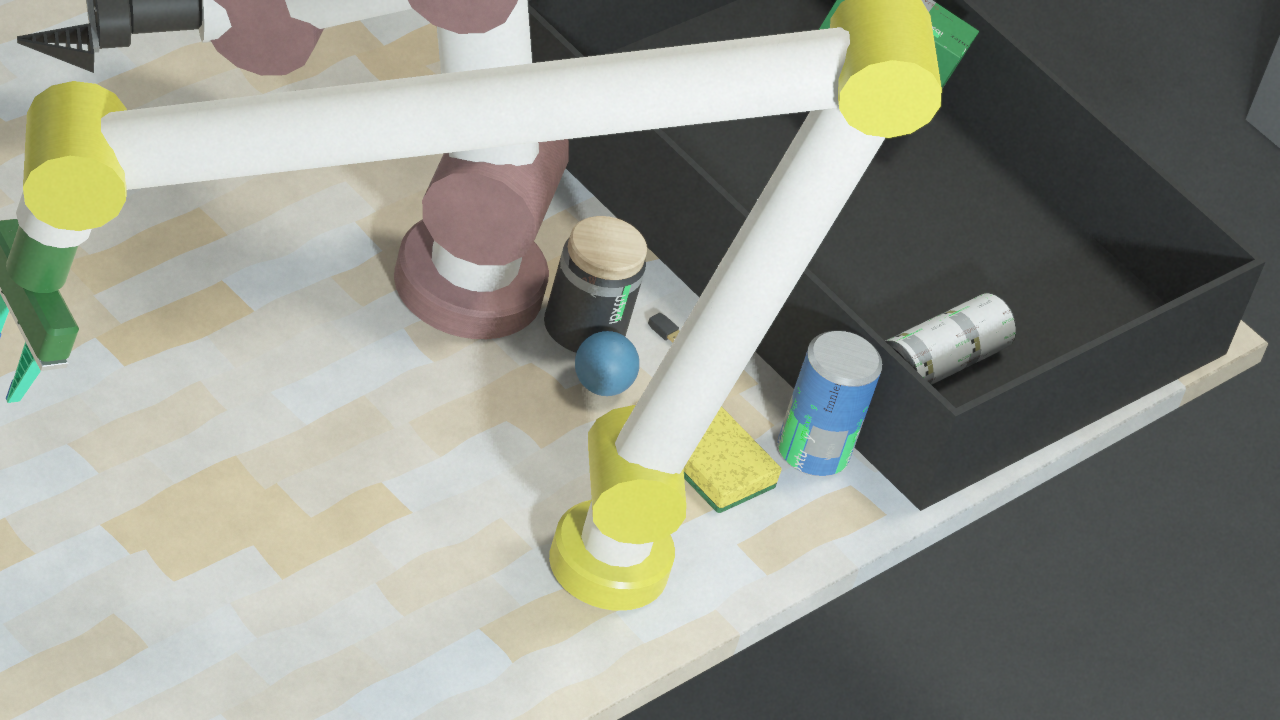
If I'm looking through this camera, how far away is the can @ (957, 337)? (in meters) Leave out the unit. 4.15
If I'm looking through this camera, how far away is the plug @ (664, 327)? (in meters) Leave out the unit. 4.14
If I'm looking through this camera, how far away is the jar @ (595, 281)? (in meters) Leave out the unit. 4.04
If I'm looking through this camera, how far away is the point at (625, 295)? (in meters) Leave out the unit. 4.06
